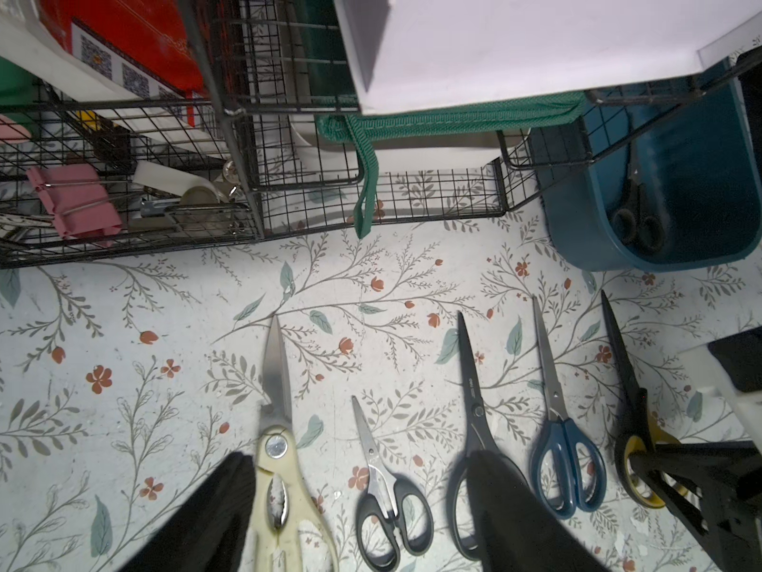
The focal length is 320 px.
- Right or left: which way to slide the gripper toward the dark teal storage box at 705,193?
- Hmm, right.
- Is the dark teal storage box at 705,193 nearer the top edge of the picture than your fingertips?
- Yes.
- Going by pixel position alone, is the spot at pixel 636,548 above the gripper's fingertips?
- No.
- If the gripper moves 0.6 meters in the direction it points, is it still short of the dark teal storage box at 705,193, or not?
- no
